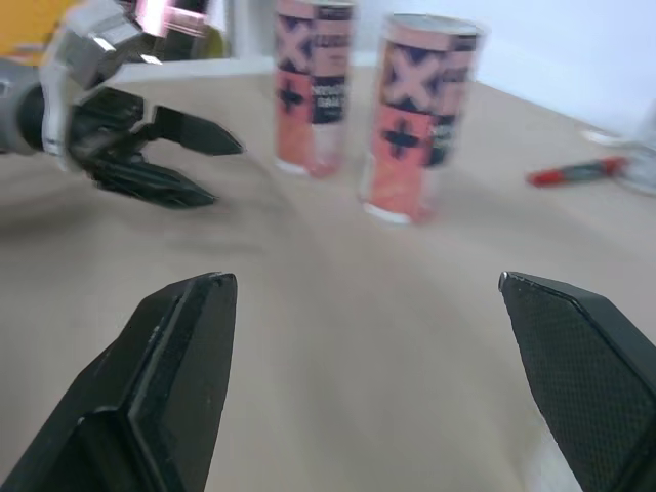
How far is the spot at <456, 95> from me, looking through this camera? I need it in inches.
11

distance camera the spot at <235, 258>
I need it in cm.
29

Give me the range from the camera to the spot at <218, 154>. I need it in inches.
13

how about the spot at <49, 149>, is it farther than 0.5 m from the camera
no

